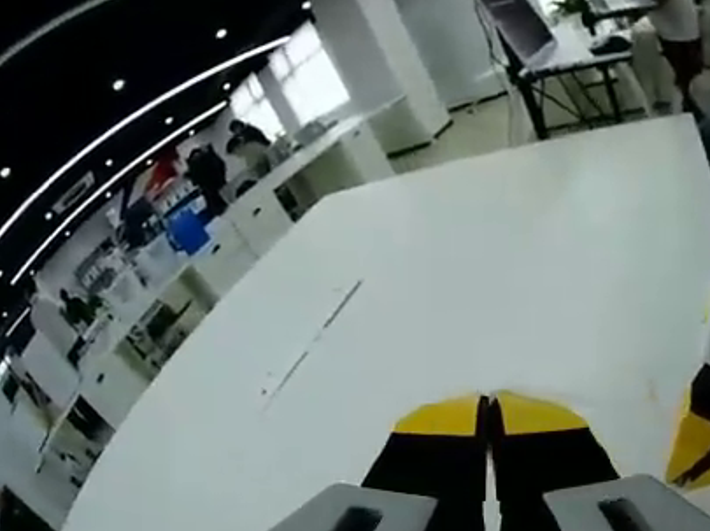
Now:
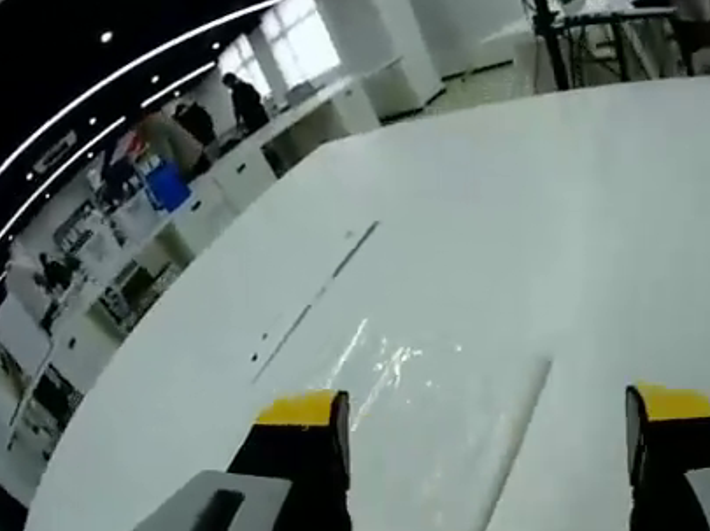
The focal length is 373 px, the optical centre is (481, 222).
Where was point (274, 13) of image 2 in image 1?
[281, 52]
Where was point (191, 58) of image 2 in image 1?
[204, 99]
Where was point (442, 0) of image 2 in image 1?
[443, 33]
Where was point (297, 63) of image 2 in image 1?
[307, 101]
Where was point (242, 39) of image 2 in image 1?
[252, 78]
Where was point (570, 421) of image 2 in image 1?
hidden
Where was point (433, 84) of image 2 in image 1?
[440, 117]
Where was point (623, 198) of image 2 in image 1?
[552, 260]
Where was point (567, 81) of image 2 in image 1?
[544, 124]
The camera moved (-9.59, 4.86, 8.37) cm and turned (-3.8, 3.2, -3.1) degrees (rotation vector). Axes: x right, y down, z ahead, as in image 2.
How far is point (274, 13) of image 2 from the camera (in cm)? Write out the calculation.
Same point in image 1: (281, 52)
Lens distortion: too large to triangulate
Estimated depth ≈ 443.7 cm
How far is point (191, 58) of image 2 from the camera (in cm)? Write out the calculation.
Same point in image 1: (204, 99)
Lens distortion: too large to triangulate
Estimated depth ≈ 448.0 cm
